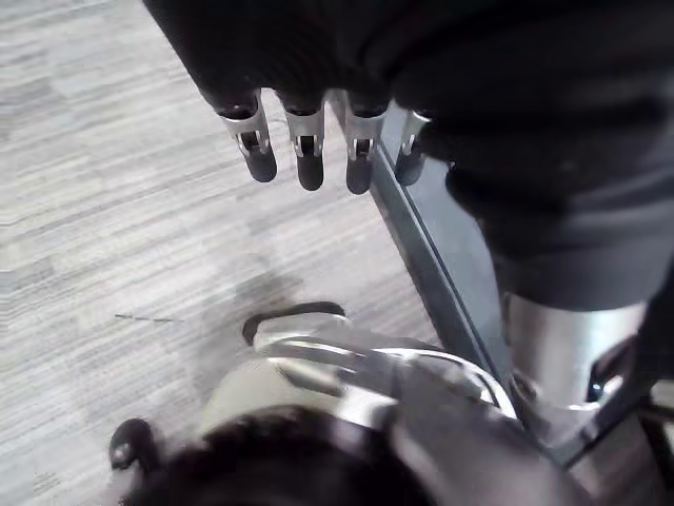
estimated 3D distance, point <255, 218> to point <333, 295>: 8.1 inches.
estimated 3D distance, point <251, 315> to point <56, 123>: 18.7 inches.
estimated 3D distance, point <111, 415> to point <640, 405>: 34.3 inches.
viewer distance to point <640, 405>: 21.3 inches.
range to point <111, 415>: 20.0 inches.
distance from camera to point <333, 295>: 24.0 inches.
